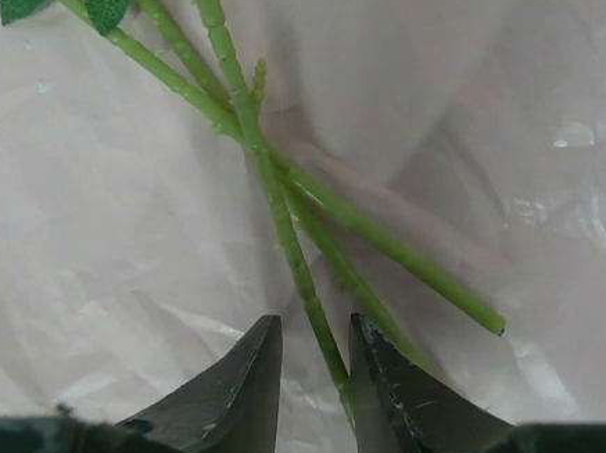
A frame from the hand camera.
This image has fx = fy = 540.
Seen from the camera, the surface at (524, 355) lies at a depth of 14.0cm.
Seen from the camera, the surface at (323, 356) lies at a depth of 15.1cm.
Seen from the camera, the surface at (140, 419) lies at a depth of 7.9cm.
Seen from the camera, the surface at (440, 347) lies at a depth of 14.5cm.
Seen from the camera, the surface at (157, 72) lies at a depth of 16.1cm.
